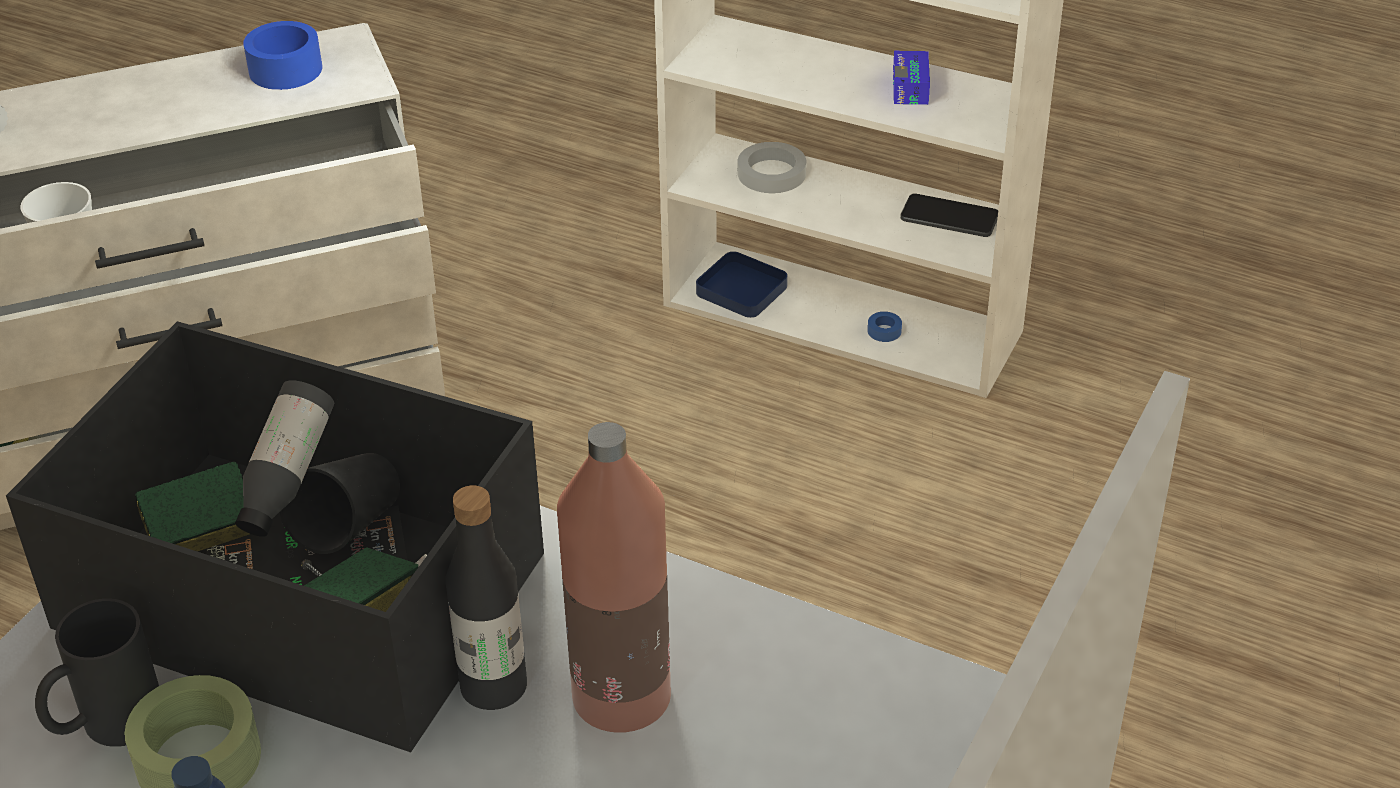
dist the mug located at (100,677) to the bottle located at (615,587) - 0.45 m.
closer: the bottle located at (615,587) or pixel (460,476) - The bottle located at (615,587).
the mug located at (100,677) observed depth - 1.67 m.
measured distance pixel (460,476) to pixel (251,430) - 0.24 m.
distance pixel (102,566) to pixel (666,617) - 0.50 m.
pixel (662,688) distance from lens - 1.73 m.
